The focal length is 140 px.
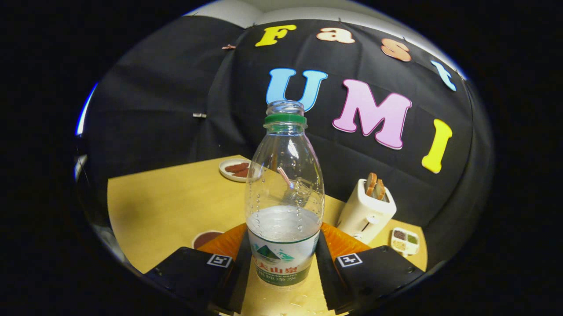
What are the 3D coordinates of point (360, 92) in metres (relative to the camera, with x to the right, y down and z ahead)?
(0.355, -0.385, 0.533)

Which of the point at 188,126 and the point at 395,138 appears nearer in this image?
the point at 395,138

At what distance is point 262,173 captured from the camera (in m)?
0.09

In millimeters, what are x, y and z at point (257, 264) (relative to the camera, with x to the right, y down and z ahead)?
(-26, 107, 99)

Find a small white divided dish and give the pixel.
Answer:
(405, 241)

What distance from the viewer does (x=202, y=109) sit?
853 mm

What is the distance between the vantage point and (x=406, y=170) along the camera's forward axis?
51.1 cm

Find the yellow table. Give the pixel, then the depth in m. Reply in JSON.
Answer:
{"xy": [167, 206], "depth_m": 0.304}

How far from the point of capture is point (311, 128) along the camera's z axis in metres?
0.67

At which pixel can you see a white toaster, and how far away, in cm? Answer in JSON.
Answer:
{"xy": [366, 217], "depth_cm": 29.1}

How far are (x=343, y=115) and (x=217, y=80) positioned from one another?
903mm

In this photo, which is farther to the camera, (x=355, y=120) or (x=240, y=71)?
(x=240, y=71)

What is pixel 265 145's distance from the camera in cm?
10.0

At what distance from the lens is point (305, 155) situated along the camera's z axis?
3.83 inches

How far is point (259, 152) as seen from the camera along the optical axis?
0.10 m

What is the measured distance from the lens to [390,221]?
18.29 inches

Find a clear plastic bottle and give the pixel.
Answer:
[283,193]

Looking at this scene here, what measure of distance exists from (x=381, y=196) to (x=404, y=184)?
0.37 metres

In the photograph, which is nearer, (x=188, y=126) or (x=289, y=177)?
(x=289, y=177)

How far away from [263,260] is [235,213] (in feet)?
1.08

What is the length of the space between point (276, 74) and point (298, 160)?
2.725 ft
